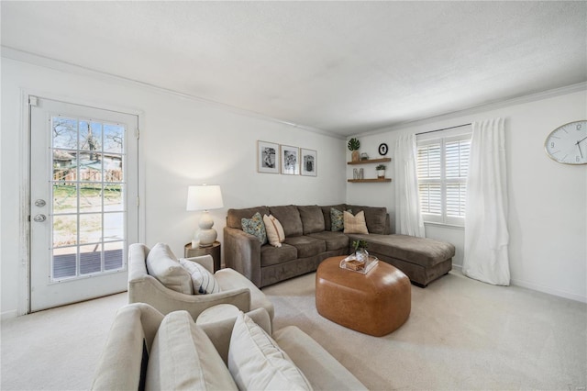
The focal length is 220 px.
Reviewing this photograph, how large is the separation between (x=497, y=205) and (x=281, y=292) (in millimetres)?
3101

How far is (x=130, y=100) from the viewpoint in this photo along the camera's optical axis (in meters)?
2.62

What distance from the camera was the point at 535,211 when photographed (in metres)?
2.82

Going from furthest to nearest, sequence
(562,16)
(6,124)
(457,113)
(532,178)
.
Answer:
1. (457,113)
2. (532,178)
3. (6,124)
4. (562,16)

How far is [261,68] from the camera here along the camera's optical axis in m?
2.28

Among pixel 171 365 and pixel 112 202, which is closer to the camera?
pixel 171 365

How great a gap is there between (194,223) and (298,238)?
5.09ft

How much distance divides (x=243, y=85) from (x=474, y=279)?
403cm

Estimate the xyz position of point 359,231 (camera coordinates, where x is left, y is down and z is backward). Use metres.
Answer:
(-1.16, 0.63, -3.88)

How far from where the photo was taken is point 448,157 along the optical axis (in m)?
3.57

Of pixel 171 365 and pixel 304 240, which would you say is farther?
pixel 304 240

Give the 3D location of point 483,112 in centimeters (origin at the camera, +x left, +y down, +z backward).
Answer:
(-273, -119, -318)

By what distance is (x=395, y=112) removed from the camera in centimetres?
353

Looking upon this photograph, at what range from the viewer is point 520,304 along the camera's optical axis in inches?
95.3

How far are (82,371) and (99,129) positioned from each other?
226 centimetres

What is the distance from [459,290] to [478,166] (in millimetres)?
1745

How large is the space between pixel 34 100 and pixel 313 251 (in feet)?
11.3

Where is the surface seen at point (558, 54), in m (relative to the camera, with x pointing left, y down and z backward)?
(-2.41, -1.28, -2.02)

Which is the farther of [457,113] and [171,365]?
[457,113]

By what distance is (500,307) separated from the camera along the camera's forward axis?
237 cm

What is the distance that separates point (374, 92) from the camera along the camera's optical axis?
2.82 meters

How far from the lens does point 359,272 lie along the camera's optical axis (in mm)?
2180

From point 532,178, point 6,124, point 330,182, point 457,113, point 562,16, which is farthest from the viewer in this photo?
point 330,182
